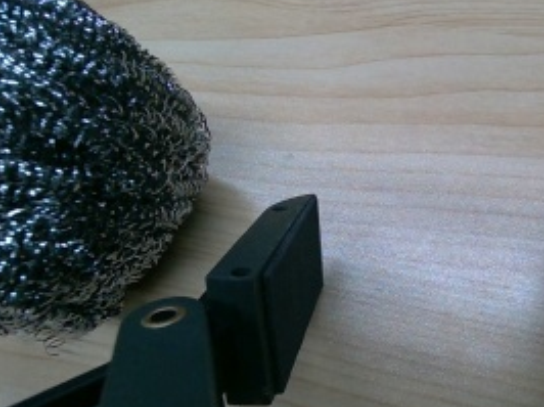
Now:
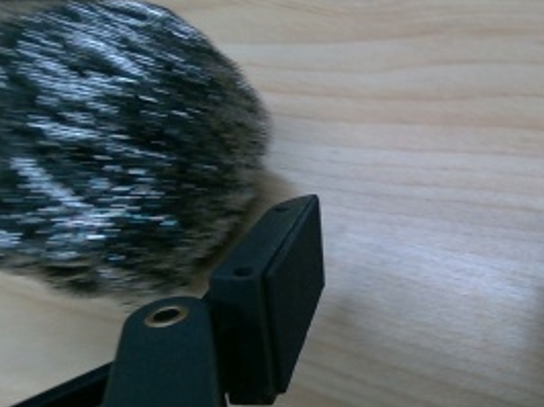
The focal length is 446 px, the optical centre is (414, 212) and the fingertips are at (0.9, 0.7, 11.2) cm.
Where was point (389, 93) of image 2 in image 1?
[347, 90]
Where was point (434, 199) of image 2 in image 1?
[396, 205]
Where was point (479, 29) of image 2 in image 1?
[444, 20]
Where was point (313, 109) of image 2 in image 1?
[265, 110]
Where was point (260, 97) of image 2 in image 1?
[194, 98]
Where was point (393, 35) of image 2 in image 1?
[352, 28]
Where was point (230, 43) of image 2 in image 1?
[171, 40]
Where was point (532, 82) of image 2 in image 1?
[500, 75]
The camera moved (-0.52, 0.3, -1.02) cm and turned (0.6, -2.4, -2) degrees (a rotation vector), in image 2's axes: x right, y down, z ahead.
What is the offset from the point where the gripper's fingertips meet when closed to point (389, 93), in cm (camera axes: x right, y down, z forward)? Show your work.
In image 1: (347, 90)
Lens distortion: small
Corrected for the turn = (347, 90) rotated by (-0.6, 2.4, 2) degrees = (370, 94)
Parallax in x = 370 - 389 = -19 px
Pixels from centre = 370 - 414 = -44 px
Depth = (focal length * move right - pixels from centre * move ahead) / parallax = (446 * (-0.52) - (-44) * (-1.02)) / (-19) = (-231.92 - 44.88) / (-19) = -276.8 / (-19) = 14.6 cm
Right of the camera = (x - centre x) * depth / focal length = (389 - 414) * 14.6 / 446 = -0.8 cm
Down from the camera = (y - centre y) * depth / focal length = (93 - 212) * 14.6 / 446 = -3.9 cm
Offset = (right, down, depth) - fingertips = (-0.8, -3.9, 14.6) - (0.9, 0.7, 11.2) = (-1.7, -4.6, 3.4) cm
Between the fingers? no
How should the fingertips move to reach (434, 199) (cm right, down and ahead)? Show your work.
In image 1: (396, 205)
Lens distortion: small
Corrected for the turn = (396, 205) rotated by (-0.6, 2.4, 2) degrees = (415, 209)
Parallax in x = 415 - 434 = -19 px
Pixels from centre = 415 - 414 = 1 px
Depth = (focal length * move right - pixels from centre * move ahead) / parallax = (446 * (-0.52) - 1 * (-1.02)) / (-19) = (-231.92 - (-1.02)) / (-19) = -230.9 / (-19) = 12.2 cm
Right of the camera = (x - centre x) * depth / focal length = (434 - 414) * 12.2 / 446 = 0.5 cm
Down from the camera = (y - centre y) * depth / focal length = (199 - 212) * 12.2 / 446 = -0.4 cm
Offset = (right, down, depth) - fingertips = (0.5, -0.4, 12.2) - (0.9, 0.7, 11.2) = (-0.4, -1.1, 1.0) cm
Between the fingers? maybe
